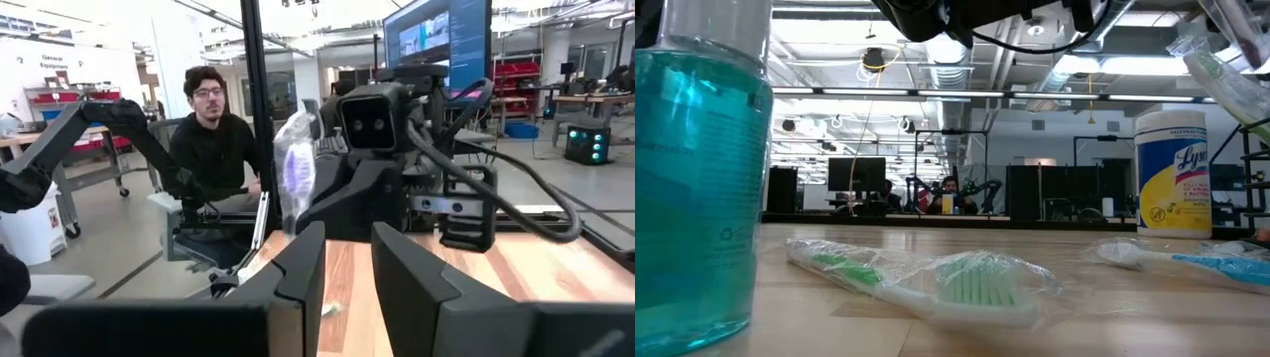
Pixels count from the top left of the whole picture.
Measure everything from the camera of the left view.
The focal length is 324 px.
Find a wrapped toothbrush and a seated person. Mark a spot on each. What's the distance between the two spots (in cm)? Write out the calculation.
Wrapped toothbrush: at (296, 163), depth ~ 18.1 cm
Seated person: at (215, 139), depth ~ 166.0 cm
Difference across the image ~ 55.5 cm
Depth difference = 166.0 - 18.1 = 147.9 cm
Straight-line distance = sqrt(difference across the image**2 + depth difference**2) = sqrt(55.5**2 + 147.9**2) = 158.0 cm
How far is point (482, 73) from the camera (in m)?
0.990
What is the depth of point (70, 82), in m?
5.002
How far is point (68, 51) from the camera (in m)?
4.918
